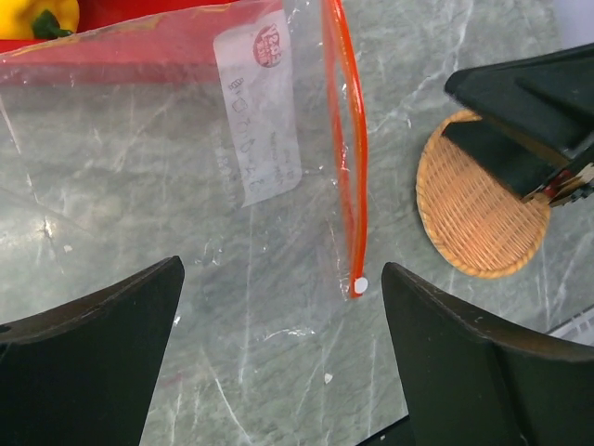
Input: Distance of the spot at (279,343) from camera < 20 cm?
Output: No.
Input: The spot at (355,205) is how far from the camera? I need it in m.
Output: 0.349 m from the camera.
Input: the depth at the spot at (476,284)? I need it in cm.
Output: It's 39.6 cm away.
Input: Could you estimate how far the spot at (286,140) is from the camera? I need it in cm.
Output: Roughly 33.0 cm.
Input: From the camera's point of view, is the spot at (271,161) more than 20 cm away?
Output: Yes.
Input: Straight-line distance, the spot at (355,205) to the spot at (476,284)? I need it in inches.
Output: roughly 6.7 in
